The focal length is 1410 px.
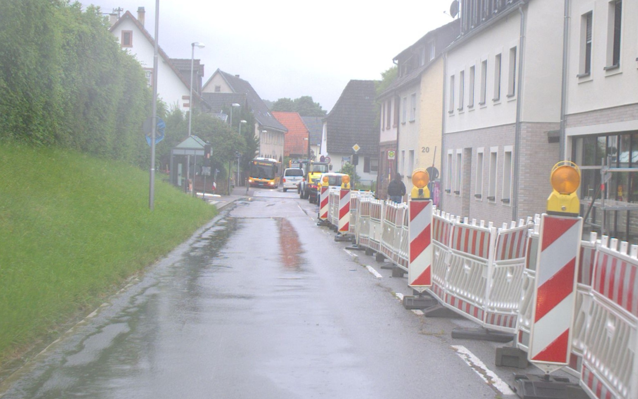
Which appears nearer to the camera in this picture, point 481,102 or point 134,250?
point 134,250

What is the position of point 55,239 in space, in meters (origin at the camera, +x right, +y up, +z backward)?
(-3.47, -0.52, -18.62)

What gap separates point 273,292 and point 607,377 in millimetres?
8441

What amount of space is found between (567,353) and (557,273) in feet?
1.84

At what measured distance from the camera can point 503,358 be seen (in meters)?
9.99

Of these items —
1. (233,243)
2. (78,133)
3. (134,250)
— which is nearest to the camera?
(233,243)

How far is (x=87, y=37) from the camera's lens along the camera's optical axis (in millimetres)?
40215

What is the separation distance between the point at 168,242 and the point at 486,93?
21718 millimetres

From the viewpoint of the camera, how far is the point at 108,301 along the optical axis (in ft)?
55.2

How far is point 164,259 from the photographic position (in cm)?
2442

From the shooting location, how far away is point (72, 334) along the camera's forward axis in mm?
13365

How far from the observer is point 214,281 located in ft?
55.1

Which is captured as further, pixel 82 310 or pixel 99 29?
pixel 99 29

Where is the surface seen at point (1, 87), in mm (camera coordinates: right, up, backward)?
(-6667, 2330, -29707)

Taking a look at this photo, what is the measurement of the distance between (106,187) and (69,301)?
18552mm

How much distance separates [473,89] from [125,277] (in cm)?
3178

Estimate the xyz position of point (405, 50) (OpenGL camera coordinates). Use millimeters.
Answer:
(1025, 1760, -16828)

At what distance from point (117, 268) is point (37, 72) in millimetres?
14236

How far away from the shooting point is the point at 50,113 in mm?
34838

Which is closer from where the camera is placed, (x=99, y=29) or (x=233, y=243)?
(x=233, y=243)

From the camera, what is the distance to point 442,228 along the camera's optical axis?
17.0 m

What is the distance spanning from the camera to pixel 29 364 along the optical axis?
11355mm

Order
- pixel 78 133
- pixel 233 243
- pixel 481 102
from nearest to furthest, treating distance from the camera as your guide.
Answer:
pixel 233 243 < pixel 78 133 < pixel 481 102
